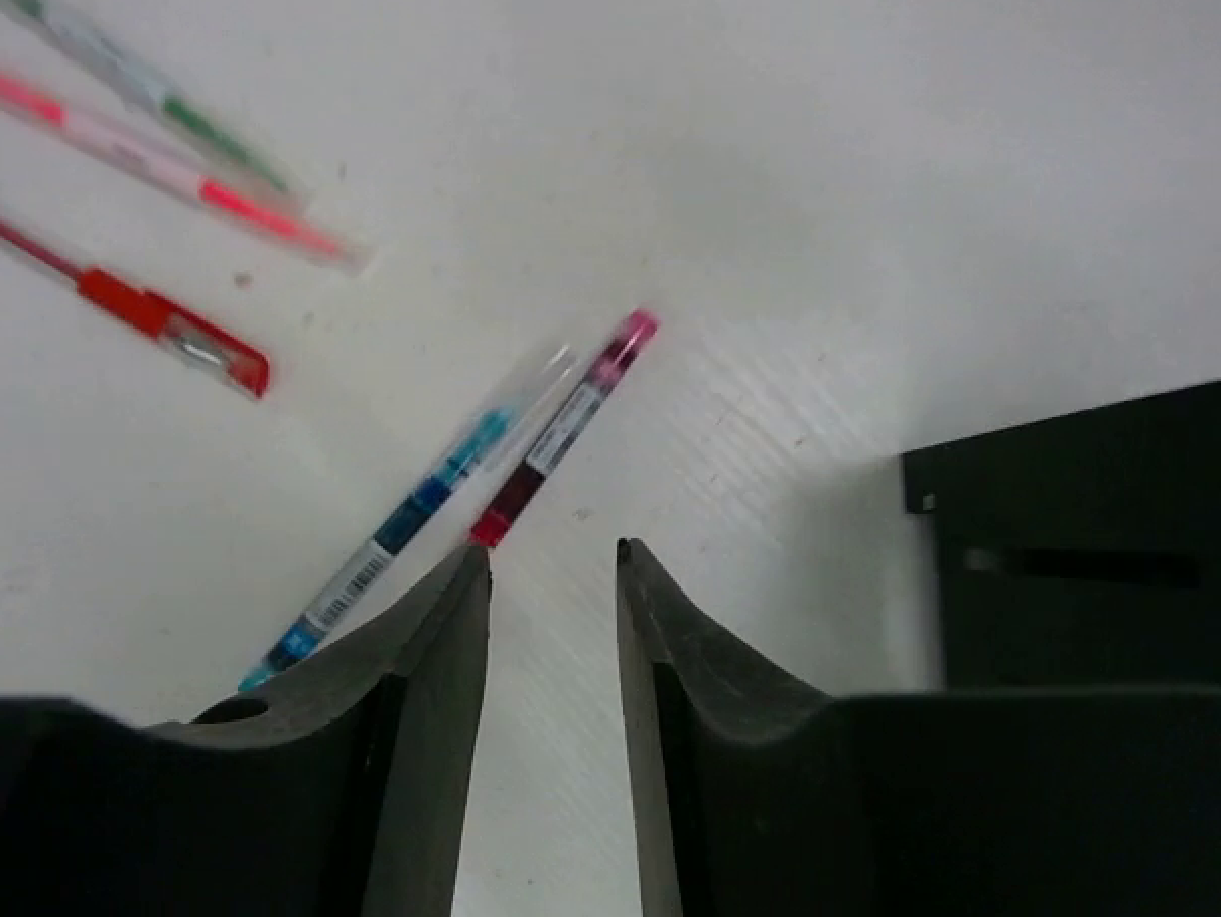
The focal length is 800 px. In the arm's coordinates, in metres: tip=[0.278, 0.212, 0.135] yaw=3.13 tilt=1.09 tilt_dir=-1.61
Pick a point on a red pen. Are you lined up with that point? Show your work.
Red pen: at (162, 319)
Going straight down, the gripper lands at: (550, 585)
Offset right in the picture ≈ -0.118 m
Offset up in the picture ≈ 0.080 m
Picture right, in the arm's axes = (cos(yaw), sin(yaw)) = (cos(3.13), sin(3.13)) = (-1.000, 0.012)
Picture up, in the arm's axes = (-sin(yaw), cos(yaw)) = (-0.012, -1.000)
Move = offset right × picture right + offset up × picture up = -0.118 × (-1.000, 0.012) + 0.080 × (-0.012, -1.000) = (0.117, -0.081) m
Goal = tip + move = (0.278, 0.212) + (0.117, -0.081) = (0.395, 0.131) m
Distance to move = √(0.117² + (-0.081)²) = 0.142 m
Lined up (within 0.02 m)? 0.142 ≥ 0.02, so no
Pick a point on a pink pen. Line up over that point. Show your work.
Pink pen: at (103, 138)
Going straight down, the gripper lands at: (550, 585)
Offset right in the picture ≈ -0.142 m
Offset up in the picture ≈ 0.140 m
Picture right, in the arm's axes = (cos(yaw), sin(yaw)) = (cos(3.13), sin(3.13)) = (-1.000, 0.012)
Picture up, in the arm's axes = (-sin(yaw), cos(yaw)) = (-0.012, -1.000)
Move = offset right × picture right + offset up × picture up = -0.142 × (-1.000, 0.012) + 0.140 × (-0.012, -1.000) = (0.140, -0.142) m
Goal = tip + move = (0.278, 0.212) + (0.140, -0.142) = (0.418, 0.070) m
Distance to move = √(0.140² + (-0.142)²) = 0.199 m
Lined up already (within 0.02 m)? 0.199 ≥ 0.02, so no
